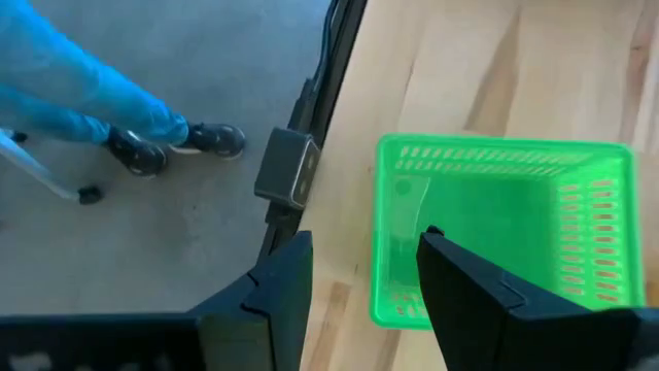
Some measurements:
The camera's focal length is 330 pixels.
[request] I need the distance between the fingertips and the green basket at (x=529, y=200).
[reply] approx 199 mm
